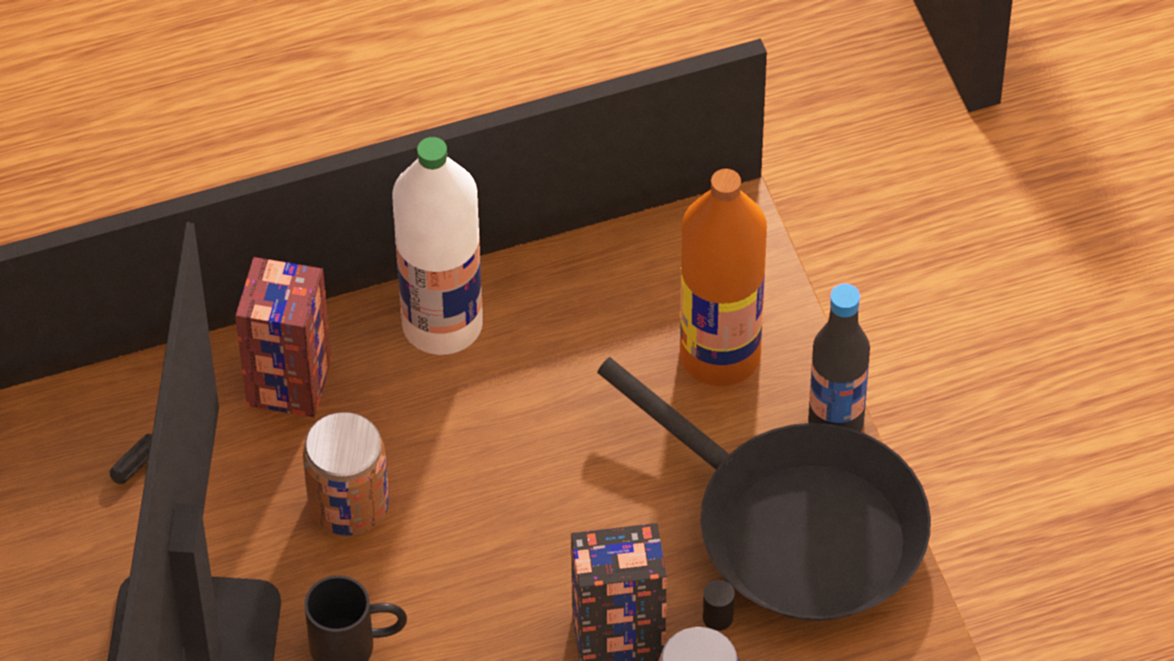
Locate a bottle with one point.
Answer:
(437, 252)

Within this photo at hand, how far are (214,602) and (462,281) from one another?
0.454 metres

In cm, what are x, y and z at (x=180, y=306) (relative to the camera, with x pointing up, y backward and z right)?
(2.4, -423.4, -39.5)

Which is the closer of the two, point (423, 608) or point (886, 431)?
point (423, 608)

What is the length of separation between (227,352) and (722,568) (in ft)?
1.996

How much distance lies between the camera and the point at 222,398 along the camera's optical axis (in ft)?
15.336

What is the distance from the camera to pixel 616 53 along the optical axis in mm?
6049

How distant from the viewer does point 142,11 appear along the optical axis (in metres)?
6.097

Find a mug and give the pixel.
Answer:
(345, 620)

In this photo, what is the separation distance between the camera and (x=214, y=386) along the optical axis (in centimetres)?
451.1

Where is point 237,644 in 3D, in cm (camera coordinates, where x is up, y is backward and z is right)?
(-32.3, -449.0, -36.1)

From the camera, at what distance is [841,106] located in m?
5.995

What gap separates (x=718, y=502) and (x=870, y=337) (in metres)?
1.245

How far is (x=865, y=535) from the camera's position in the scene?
179.79 inches

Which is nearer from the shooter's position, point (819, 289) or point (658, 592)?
point (658, 592)

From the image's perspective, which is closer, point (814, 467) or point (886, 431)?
point (814, 467)

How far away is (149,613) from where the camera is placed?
13.597 feet

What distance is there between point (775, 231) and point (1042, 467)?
98.6 cm

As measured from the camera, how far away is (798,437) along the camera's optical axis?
15.096 ft
